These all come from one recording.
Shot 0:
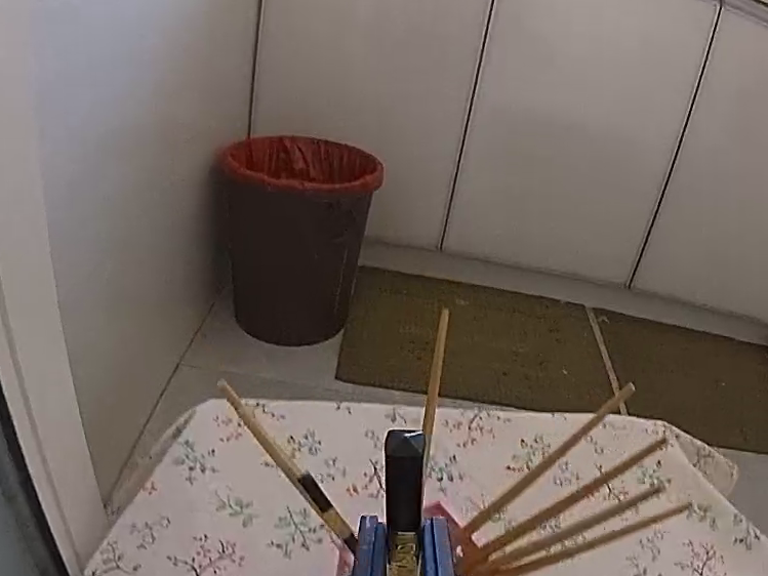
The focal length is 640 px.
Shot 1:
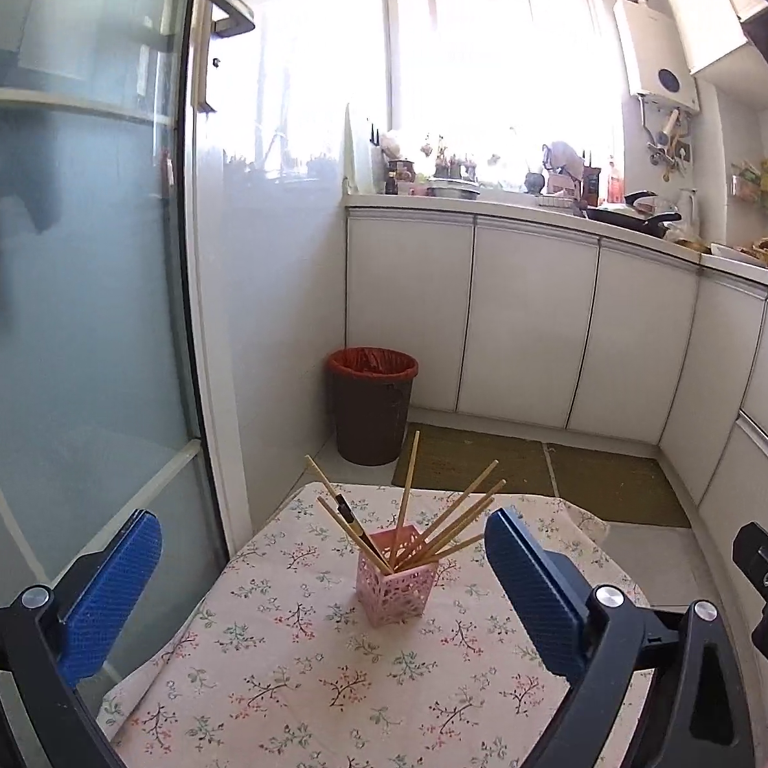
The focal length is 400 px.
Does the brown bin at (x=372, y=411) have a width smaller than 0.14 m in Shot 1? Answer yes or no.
No

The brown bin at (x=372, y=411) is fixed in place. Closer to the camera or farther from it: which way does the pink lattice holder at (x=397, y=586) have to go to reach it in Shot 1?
Farther

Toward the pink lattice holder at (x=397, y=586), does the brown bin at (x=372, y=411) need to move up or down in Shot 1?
Down

